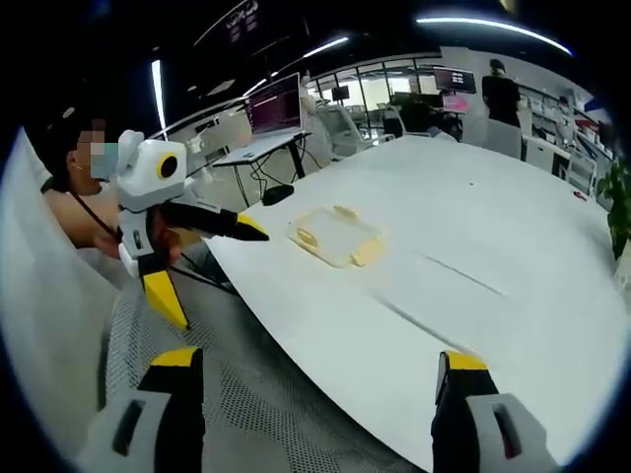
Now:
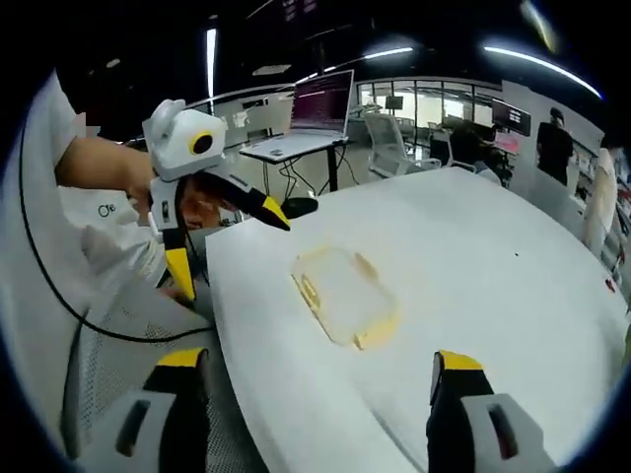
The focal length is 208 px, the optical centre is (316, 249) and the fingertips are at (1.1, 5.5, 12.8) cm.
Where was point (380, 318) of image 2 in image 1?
[367, 241]
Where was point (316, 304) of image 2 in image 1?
[314, 245]
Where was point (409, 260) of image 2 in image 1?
[381, 203]
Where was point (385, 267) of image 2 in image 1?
[362, 212]
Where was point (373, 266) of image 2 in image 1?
[351, 211]
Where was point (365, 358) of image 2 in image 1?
[364, 271]
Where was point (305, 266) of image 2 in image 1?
[298, 225]
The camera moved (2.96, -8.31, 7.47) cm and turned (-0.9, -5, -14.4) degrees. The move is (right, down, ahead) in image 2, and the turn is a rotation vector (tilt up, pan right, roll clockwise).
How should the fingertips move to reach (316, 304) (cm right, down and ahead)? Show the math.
Match in image 1: (314, 245)
Lens distortion: small
With the camera's turn undone = (314, 245) rotated by (0.9, 5, 14.4) degrees = (333, 244)
Parallax in y = 244 - 304 = -60 px
Pixels from centre = 244 - 249 = -5 px
Depth = (focal length · move down - pixels from centre · move ahead) / parallax = (208 · (-8.31) - (-5) · 7.47) / (-60) = (-1728.48 - (-37.35)) / (-60) = -1691.13 / (-60) = 28.2 cm
Right of the camera ≈ 0.1 cm
Down from the camera ≈ 7.7 cm
Offset = (right, down, depth) - fingertips = (0.1, 7.7, 28.2) - (1.1, 5.5, 12.8) = (-1.0, 2.2, 15.4) cm
If I closed now, would that point be between the fingertips? no
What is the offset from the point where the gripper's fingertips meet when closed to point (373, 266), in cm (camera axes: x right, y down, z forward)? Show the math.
Match in image 1: (351, 211)
Lens distortion: small
With the camera's turn undone = (351, 211) rotated by (0.9, 5, 14.4) degrees = (379, 219)
Parallax in y = 219 - 266 = -47 px
Pixels from centre = 219 - 249 = -30 px
Depth = (focal length · move down - pixels from centre · move ahead) / parallax = (208 · (-8.31) - (-30) · 7.47) / (-47) = (-1728.48 - (-224.1)) / (-47) = -1504.38 / (-47) = 32.0 cm
Right of the camera ≈ 9.0 cm
Down from the camera ≈ 2.7 cm
Offset = (right, down, depth) - fingertips = (9.0, 2.7, 32.0) - (1.1, 5.5, 12.8) = (7.9, -2.8, 19.2) cm
If I closed now, would that point be between the fingertips? no
